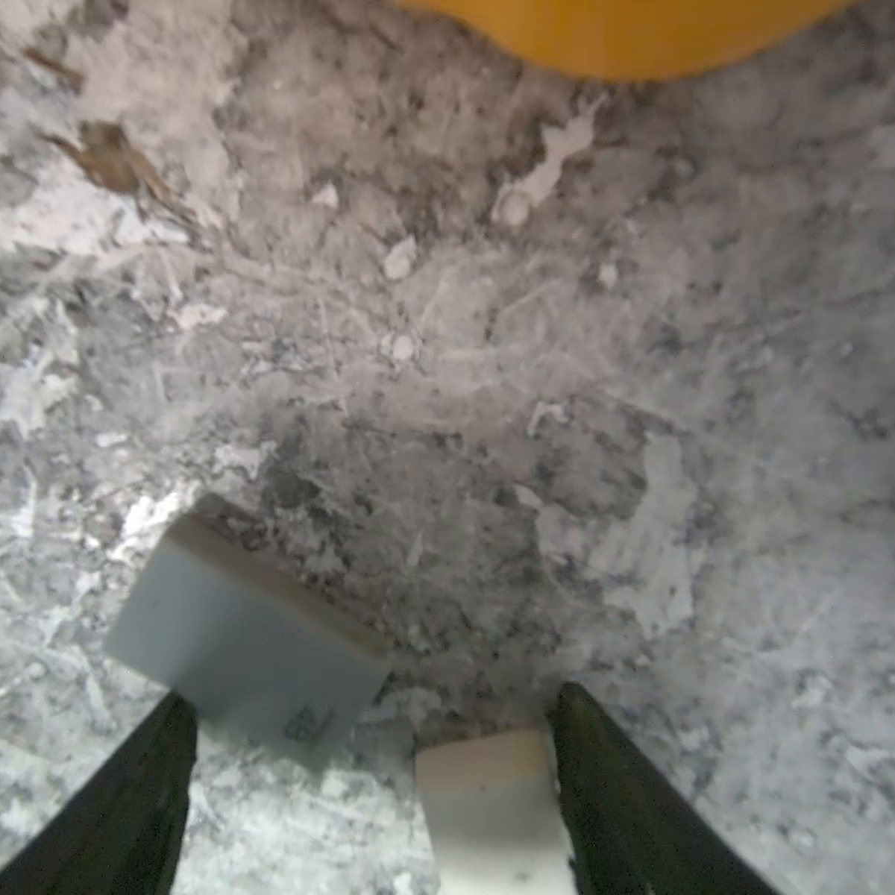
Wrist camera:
### In this photo, is the gripper on the left or the right side of the small white block at <490, 805>?
Left.

### Would the gripper be moving toward the pale grey rectangular rubber eraser if it traveled left?
Yes.

### which way does the small white block at <490, 805> move in the image to get to the pale grey rectangular rubber eraser, up or down?
Up.

